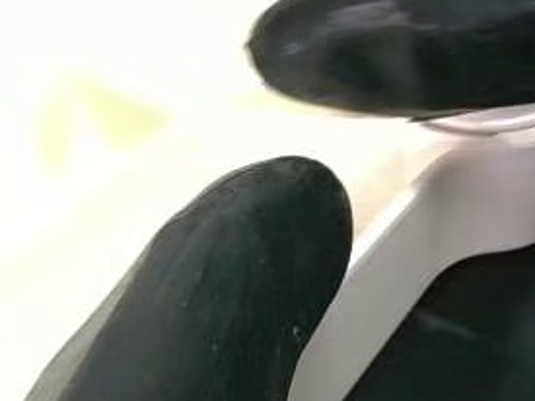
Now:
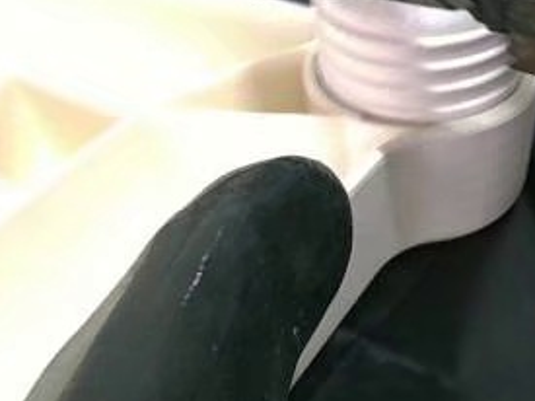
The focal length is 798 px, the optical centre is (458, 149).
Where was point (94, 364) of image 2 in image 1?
on the gripper
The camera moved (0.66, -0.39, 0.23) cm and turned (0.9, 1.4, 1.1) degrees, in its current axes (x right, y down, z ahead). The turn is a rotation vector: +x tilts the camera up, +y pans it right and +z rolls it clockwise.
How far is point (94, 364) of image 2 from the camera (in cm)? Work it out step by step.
In image 1: it moves with the camera, so can't triangulate
Estimated depth ≈ 6.0 cm
